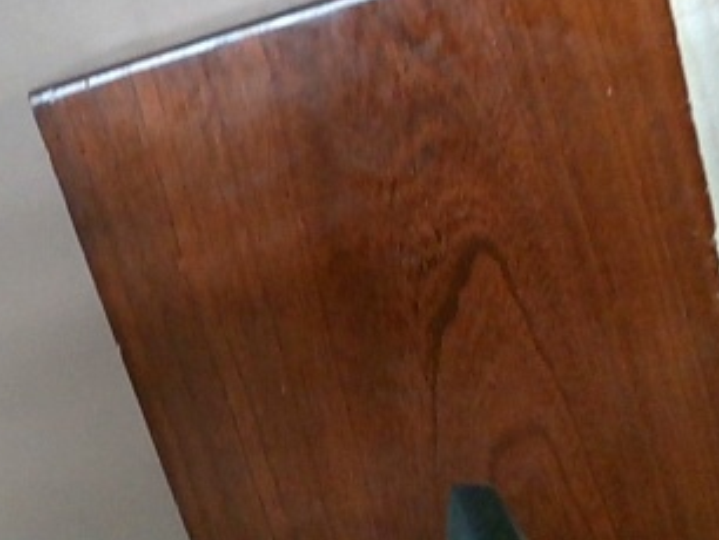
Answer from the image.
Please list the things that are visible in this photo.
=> Wooden panel or surface, pale background, dark gripper tip
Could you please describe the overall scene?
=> A polished, reddish-brown wooden surface fills most of the view and is tilted within the frame. Its grain forms a pointed arch pattern, and light reflects along its upper edge. Pale areas are visible on either side, and a dark object, probably the tip of the gripper, appears at the bottom.
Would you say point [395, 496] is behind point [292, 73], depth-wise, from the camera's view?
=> Yes
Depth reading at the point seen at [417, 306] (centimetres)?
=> 39.5
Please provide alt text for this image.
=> A glossy reddish-brown wooden surface with visible grain, seen at an angle against a pale background.
